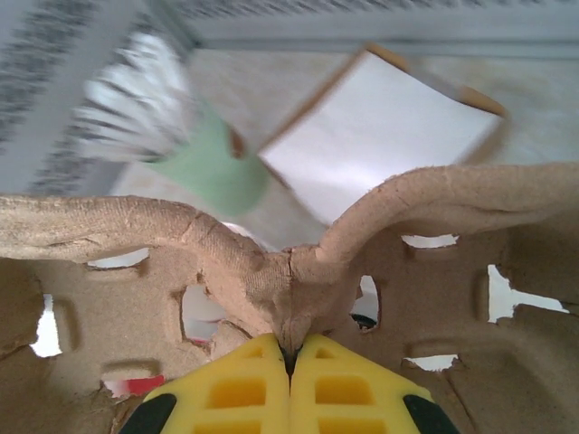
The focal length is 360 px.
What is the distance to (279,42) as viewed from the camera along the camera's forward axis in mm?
655

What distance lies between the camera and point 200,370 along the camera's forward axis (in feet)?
0.238

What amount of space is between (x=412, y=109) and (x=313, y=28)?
281 millimetres

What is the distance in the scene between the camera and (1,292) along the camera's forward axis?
9.7 cm

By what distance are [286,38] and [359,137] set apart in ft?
1.072

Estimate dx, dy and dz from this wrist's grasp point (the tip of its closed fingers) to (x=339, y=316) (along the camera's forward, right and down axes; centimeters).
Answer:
(0.4, 1.3, -0.9)

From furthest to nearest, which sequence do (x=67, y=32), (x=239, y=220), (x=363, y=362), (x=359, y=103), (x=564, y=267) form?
(x=67, y=32) → (x=239, y=220) → (x=359, y=103) → (x=564, y=267) → (x=363, y=362)

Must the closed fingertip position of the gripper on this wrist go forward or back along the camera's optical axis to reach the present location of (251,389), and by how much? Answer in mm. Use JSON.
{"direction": "back", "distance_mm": 23}

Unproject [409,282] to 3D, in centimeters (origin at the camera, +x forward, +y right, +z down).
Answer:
(10.9, 3.7, 1.9)

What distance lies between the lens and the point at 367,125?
17.12 inches

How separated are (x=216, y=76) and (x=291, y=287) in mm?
675

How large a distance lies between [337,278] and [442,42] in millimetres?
520

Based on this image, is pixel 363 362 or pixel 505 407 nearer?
pixel 363 362

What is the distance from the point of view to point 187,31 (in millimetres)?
752

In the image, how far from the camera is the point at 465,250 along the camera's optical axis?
10.9 centimetres

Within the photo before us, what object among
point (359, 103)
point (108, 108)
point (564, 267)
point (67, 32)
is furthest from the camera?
point (67, 32)

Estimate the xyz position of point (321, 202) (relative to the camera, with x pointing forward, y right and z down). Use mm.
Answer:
(419, 37, -21)

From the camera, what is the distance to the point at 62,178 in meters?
0.662

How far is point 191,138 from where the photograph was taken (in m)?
0.391

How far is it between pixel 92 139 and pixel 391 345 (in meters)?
0.394

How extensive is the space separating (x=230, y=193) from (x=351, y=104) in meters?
0.196

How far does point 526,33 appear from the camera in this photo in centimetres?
43.3

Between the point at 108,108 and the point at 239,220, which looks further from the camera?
the point at 239,220

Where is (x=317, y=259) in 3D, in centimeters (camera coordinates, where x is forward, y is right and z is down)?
(8.7, 0.7, 0.9)

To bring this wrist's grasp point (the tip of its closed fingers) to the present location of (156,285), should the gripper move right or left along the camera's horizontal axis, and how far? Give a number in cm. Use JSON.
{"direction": "left", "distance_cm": 4.1}

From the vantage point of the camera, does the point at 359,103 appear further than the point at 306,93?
No

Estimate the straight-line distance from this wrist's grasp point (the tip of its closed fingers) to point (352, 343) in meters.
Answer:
0.023
